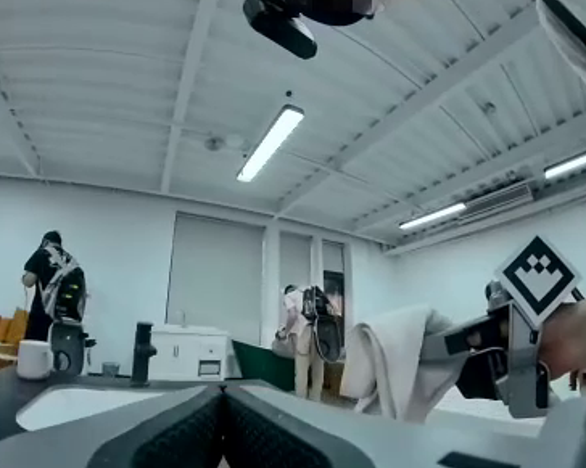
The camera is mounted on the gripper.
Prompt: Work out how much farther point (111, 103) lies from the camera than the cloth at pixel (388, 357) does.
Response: Subtracting the depth of the cloth at pixel (388, 357) from that of point (111, 103) gives 1.67 metres.

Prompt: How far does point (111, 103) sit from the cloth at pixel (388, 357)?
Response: Going straight from the cloth at pixel (388, 357) to point (111, 103) covers 2.90 metres.

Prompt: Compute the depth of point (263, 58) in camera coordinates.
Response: The depth at point (263, 58) is 1.86 metres.

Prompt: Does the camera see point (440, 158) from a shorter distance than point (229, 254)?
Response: Yes.

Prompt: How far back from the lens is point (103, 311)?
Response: The z-distance from the camera to point (103, 311) is 2.49 metres.

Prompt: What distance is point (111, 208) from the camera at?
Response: In camera coordinates, point (111, 208) has a depth of 2.93 metres.

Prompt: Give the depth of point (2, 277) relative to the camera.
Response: Judging by eye, point (2, 277) is 1.73 metres from the camera.

